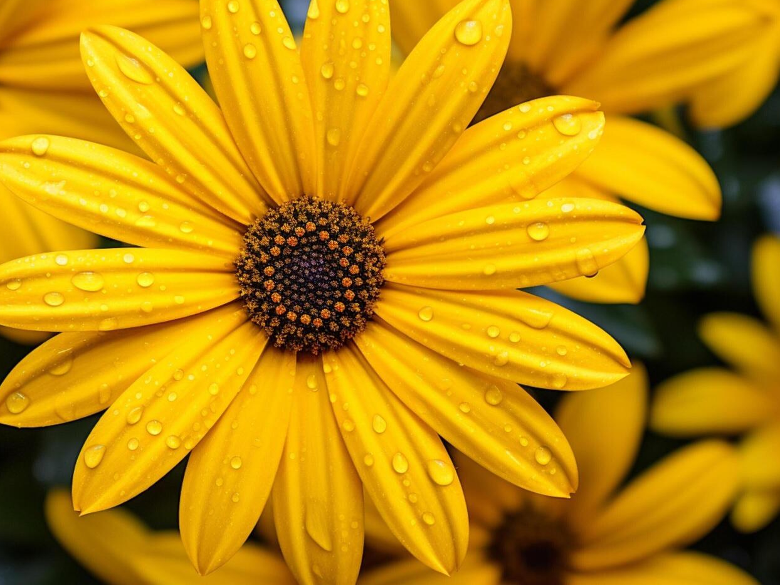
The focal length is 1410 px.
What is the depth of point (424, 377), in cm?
15.9
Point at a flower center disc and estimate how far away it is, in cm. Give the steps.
Location: (311, 273)
Edges: (305, 350), (316, 198)
Size in the image = sqrt((316 - 305)^2 + (350 - 198)^2) = 152 px
True size ≈ 1.8 cm
Distance = focal length * true size / size in the image = 1410 * 1.8 / 152 = 16.7 cm
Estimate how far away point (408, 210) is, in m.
0.16
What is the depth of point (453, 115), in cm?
15.5
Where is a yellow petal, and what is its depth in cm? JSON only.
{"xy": [102, 288], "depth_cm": 15.2}
